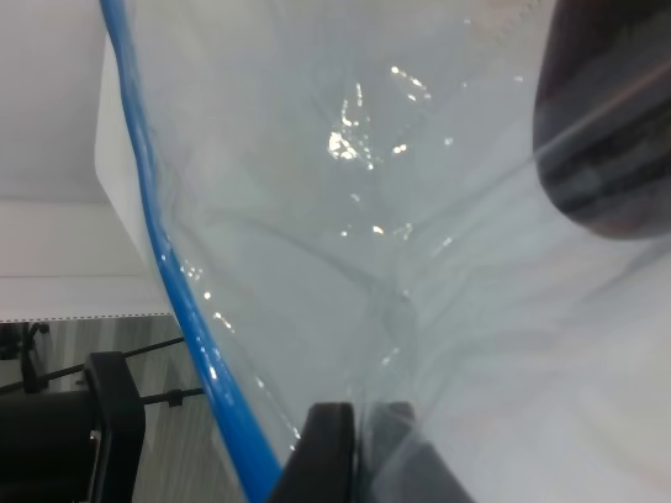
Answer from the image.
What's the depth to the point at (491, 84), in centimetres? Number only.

31.9

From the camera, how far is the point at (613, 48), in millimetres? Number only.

254

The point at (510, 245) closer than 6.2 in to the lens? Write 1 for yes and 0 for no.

0

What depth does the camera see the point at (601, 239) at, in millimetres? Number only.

266

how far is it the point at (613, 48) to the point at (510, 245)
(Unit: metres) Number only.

0.088

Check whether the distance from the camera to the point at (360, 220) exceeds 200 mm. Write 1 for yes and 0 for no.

1

